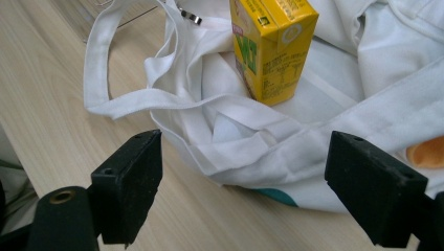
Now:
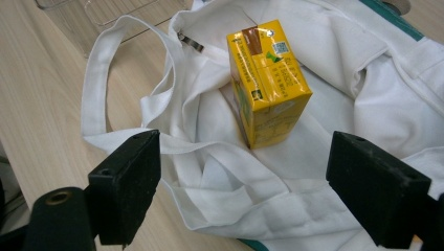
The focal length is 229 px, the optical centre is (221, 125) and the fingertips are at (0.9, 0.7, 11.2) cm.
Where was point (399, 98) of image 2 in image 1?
[402, 39]
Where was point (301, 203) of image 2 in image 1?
[319, 137]
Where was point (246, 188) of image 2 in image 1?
[261, 134]
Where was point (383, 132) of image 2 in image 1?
[390, 70]
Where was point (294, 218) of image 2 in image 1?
[315, 153]
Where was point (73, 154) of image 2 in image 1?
[78, 131]
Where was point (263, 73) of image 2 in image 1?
[267, 2]
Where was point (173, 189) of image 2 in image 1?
[186, 145]
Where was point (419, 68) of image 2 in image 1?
[416, 7]
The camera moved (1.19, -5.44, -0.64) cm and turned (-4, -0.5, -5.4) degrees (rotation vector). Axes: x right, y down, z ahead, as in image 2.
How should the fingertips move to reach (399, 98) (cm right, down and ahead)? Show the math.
Match in image 1: (402, 39)
Lens distortion: small
Without the rotation = (402, 39) rotated by (4, 0.5, 5.4) degrees = (419, 38)
Parallax in y = 38 - 98 = -60 px
Pixels from centre = 38 - 125 = -87 px
Depth = (focal length * move down - pixels from centre * move ahead) / parallax = (229 * (-5.44) - (-87) * (-0.64)) / (-60) = (-1245.76 - 55.68) / (-60) = -1301.44 / (-60) = 21.7 cm
Right of the camera: about 17.1 cm
Down from the camera: about -2.6 cm
Offset = (right, down, depth) - fingertips = (17.1, -2.6, 21.7) - (0.9, 0.7, 11.2) = (16.2, -3.3, 10.5) cm
Between the fingers? no
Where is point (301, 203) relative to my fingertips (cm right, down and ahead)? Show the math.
Match in image 1: (319, 137)
Lens distortion: small
Without the rotation = (319, 137) rotated by (4, 0.5, 5.4) degrees = (320, 130)
Parallax in y = 130 - 203 = -73 px
Pixels from centre = 130 - 125 = 5 px
Depth = (focal length * move down - pixels from centre * move ahead) / parallax = (229 * (-5.44) - 5 * (-0.64)) / (-73) = (-1245.76 - (-3.2)) / (-73) = -1242.56 / (-73) = 17.0 cm
Right of the camera = (x - centre x) * depth / focal length = (301 - 221) * 17.0 / 229 = 5.9 cm
Down from the camera = (y - centre y) * depth / focal length = (203 - 125) * 17.0 / 229 = 5.8 cm
Offset = (right, down, depth) - fingertips = (5.9, 5.8, 17.0) - (0.9, 0.7, 11.2) = (5.0, 5.1, 5.8) cm
Between the fingers? no
